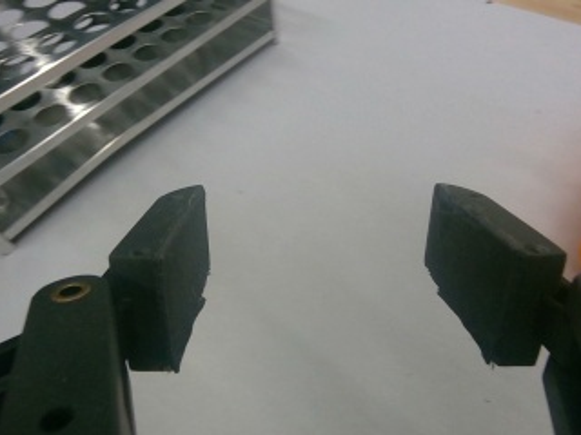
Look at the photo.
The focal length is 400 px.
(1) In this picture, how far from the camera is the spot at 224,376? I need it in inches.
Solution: 6.6 in or so.
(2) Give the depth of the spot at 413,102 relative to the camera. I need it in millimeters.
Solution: About 263 mm.
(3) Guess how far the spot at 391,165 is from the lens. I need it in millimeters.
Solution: The spot at 391,165 sits about 231 mm away.
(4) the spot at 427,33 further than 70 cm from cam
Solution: no
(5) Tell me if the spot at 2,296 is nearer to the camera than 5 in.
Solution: no
